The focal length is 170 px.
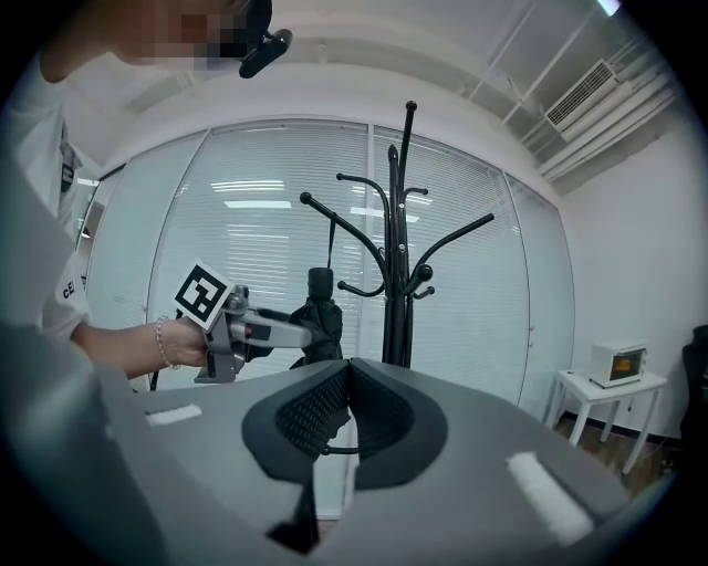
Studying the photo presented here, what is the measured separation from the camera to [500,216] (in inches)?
36.90

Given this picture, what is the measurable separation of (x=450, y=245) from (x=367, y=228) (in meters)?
0.47

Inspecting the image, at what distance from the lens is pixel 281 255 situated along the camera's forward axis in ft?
2.32

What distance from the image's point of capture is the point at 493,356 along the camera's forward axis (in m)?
0.78

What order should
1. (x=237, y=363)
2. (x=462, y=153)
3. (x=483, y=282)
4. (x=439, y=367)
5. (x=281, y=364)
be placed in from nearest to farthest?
(x=237, y=363)
(x=281, y=364)
(x=439, y=367)
(x=483, y=282)
(x=462, y=153)

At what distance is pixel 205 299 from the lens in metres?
0.16

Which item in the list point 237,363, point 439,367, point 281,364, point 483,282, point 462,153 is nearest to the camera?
point 237,363

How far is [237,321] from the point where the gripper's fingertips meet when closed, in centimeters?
15.8

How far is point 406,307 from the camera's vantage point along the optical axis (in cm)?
34.5

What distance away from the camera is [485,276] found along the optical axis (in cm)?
83.9

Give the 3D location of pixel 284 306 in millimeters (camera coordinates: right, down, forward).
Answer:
(-297, 113, 678)

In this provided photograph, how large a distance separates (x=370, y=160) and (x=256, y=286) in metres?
0.90

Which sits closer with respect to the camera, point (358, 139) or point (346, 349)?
point (346, 349)

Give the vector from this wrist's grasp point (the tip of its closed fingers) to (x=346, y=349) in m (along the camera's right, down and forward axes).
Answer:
(-0.026, 0.246, 0.578)

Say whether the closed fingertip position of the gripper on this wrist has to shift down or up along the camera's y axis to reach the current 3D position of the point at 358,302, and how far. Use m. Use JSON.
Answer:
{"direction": "down", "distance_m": 0.043}

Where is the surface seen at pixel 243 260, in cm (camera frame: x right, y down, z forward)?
(-50.5, -9.1, 68.0)

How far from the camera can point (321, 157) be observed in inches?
31.70

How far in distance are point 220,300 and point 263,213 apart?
0.71m

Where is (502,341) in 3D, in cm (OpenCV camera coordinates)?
(92.2, 37.9, 80.4)

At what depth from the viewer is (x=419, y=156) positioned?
2.964ft

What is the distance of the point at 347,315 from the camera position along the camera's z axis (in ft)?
2.32

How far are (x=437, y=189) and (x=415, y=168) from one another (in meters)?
0.19

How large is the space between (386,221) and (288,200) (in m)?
0.60

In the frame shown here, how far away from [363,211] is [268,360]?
814 millimetres

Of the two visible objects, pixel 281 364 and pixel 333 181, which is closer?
pixel 281 364

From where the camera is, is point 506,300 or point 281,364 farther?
point 506,300

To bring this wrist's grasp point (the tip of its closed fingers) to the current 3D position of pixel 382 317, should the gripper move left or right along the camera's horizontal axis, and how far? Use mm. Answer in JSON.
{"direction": "right", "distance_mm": 129}
